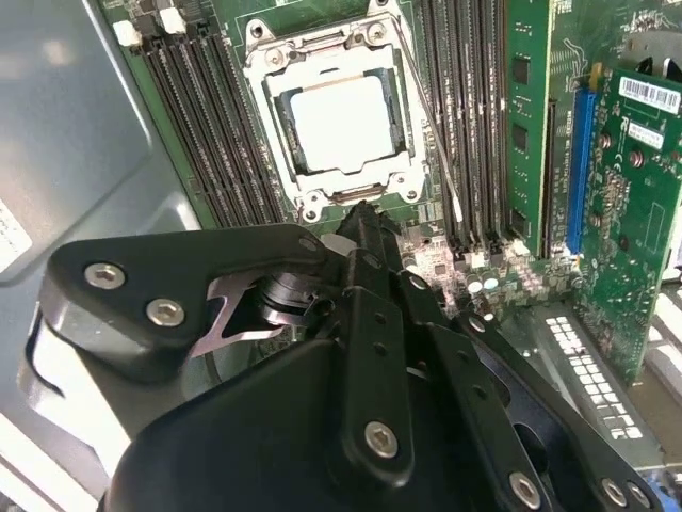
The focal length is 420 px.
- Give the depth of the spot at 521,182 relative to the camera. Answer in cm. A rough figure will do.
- 20 centimeters
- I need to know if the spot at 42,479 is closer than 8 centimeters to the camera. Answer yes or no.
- no
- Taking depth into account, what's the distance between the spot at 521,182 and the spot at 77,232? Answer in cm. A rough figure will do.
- 19 centimeters
